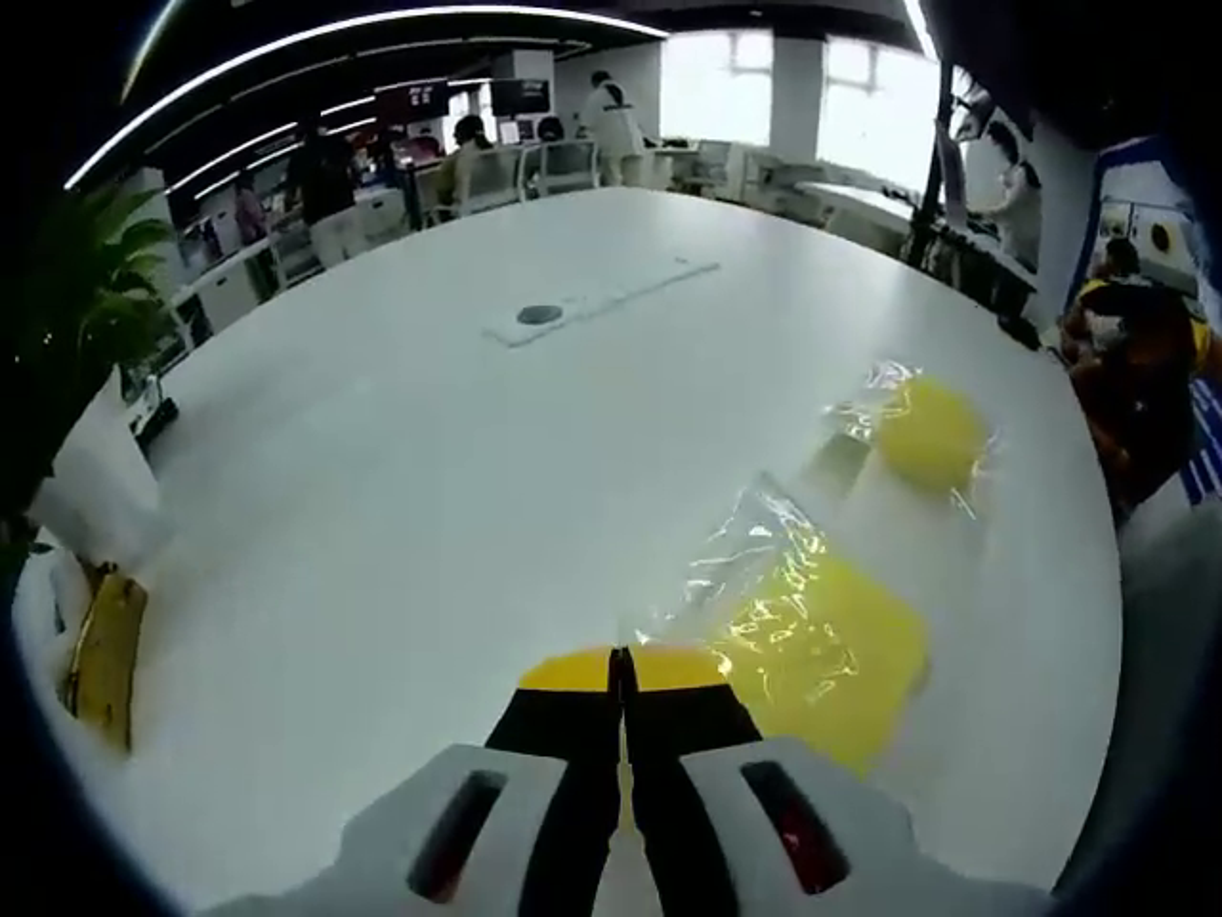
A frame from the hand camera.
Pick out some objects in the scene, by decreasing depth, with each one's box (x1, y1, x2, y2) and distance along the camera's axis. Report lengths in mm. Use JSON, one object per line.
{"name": "office chair", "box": [682, 139, 731, 195], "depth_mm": 3663}
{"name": "office chair", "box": [537, 141, 598, 197], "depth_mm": 2444}
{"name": "office chair", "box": [456, 147, 523, 216], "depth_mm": 1934}
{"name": "yellow round object", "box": [874, 376, 987, 493], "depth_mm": 184}
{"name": "yellow sponge in plastic", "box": [708, 541, 928, 774], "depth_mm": 134}

